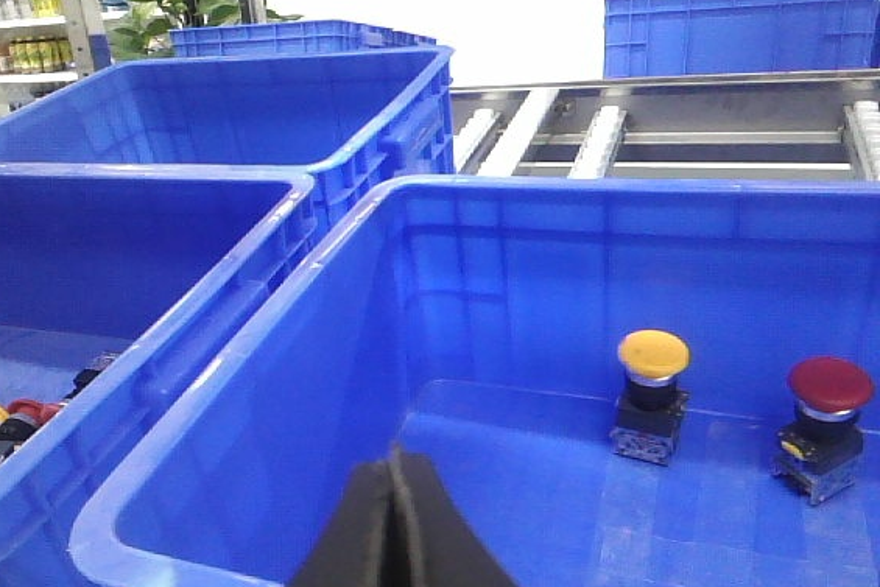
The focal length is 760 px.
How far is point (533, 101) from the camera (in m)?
0.899
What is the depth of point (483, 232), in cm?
46.2
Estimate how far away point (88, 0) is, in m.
1.657
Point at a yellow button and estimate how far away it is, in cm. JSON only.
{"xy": [653, 357], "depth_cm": 41.4}
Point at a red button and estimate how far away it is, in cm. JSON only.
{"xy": [827, 383], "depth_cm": 37.9}
